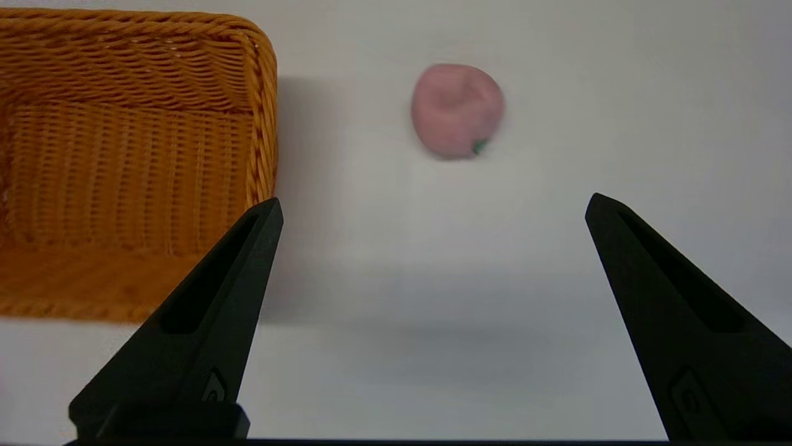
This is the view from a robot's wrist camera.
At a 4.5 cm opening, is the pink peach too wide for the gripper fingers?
Yep

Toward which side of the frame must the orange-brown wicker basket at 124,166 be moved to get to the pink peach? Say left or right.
Right

